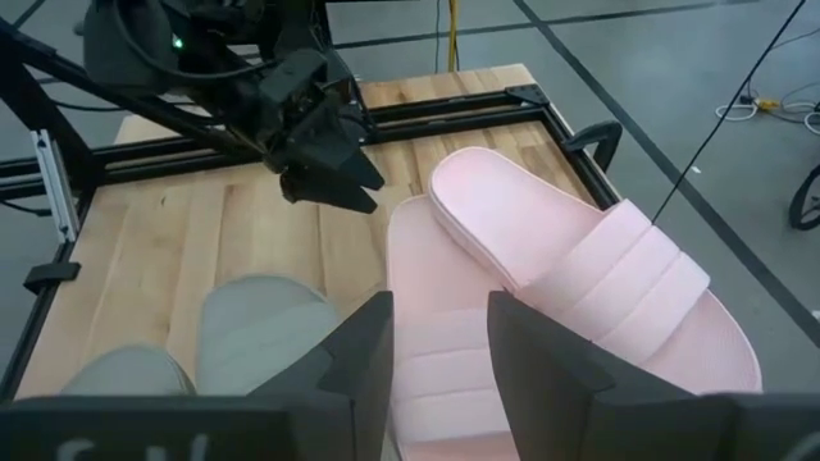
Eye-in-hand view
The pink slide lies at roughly 297 mm from the camera.
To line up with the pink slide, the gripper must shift right.
